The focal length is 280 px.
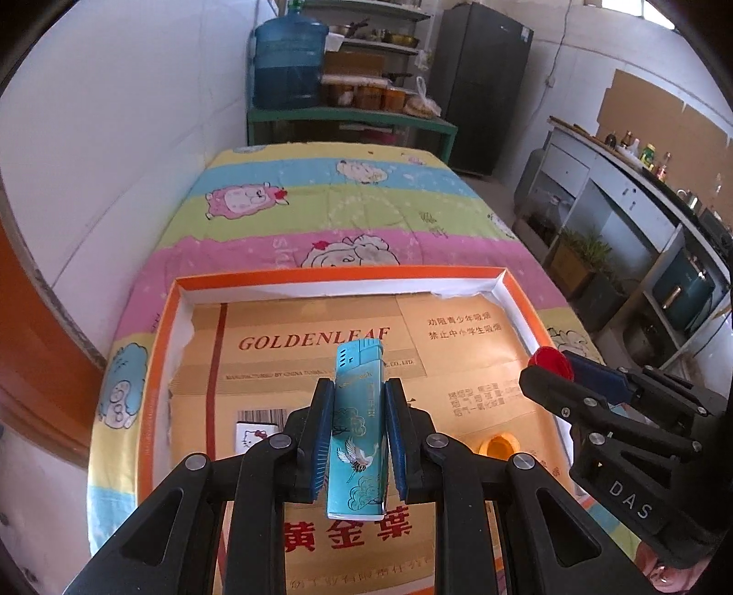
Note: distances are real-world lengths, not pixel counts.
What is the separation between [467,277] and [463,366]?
3.53 inches

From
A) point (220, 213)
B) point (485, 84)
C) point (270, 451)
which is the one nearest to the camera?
point (270, 451)

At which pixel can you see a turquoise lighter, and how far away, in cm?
(358,426), 11.2 cm

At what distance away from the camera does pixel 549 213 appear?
1245 millimetres

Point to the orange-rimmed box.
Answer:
[339, 273]

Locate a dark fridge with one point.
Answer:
(481,83)

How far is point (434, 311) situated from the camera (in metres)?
0.243

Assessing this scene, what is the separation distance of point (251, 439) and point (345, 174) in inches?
16.29

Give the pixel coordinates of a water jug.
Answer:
(289, 64)

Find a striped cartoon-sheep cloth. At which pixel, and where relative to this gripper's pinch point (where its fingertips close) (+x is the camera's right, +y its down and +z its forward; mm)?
(358, 206), offset (-4, -175, 222)

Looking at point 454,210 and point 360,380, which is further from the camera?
point 454,210

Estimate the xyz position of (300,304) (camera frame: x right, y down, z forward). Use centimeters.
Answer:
(-5.0, -0.7, 22.8)

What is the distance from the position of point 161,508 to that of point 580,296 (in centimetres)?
149.8

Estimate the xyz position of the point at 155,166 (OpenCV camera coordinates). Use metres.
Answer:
(-0.272, -0.195, 0.262)

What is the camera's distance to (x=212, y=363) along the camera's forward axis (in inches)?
7.14

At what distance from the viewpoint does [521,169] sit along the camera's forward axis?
5.831ft

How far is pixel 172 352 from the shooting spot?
17.2 centimetres

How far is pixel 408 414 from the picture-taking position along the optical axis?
0.315 ft

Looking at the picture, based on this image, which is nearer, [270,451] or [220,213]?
[270,451]

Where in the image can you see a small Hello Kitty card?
[257, 433]

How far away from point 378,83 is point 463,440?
116.1cm

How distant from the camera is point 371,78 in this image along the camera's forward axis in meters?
0.809

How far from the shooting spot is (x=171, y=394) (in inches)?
6.14
